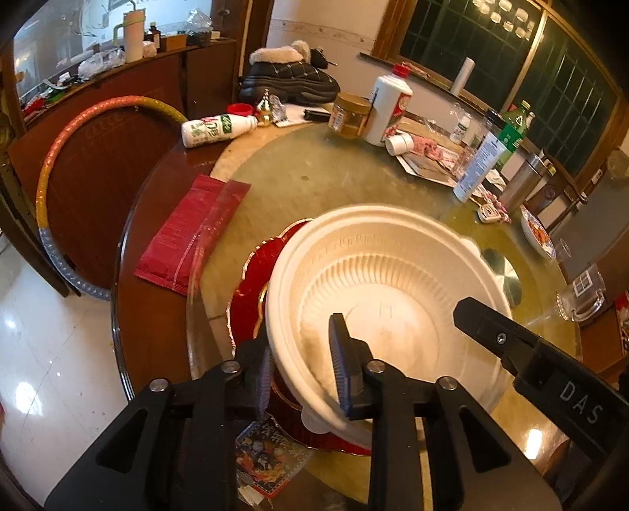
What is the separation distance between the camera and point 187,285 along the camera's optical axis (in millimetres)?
236

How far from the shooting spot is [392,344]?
138 millimetres

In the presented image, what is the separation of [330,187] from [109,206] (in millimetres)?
989

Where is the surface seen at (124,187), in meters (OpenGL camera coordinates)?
(-0.794, 0.314, -0.832)

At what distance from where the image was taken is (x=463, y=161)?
43.2cm

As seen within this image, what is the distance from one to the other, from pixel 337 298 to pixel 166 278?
0.19m

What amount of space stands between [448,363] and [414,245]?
83mm

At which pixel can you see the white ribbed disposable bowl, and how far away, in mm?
[387,291], 153 mm

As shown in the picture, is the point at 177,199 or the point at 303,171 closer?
the point at 177,199

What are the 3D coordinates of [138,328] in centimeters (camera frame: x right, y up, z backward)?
(-17.3, -7.4, -20.6)

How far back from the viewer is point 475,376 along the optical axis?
10.4 centimetres

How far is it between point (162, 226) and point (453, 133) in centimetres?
98.6

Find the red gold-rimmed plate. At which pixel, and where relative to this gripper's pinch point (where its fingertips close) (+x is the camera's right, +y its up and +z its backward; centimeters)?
(252, 288), offset (-3.7, 1.2, -4.6)

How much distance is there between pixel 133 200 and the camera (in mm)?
907

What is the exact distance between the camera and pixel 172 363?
0.20m

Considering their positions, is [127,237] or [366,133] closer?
[127,237]

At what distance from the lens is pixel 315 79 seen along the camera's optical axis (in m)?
0.49

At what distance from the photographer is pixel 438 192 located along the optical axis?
43.0 centimetres

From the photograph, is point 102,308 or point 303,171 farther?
point 102,308
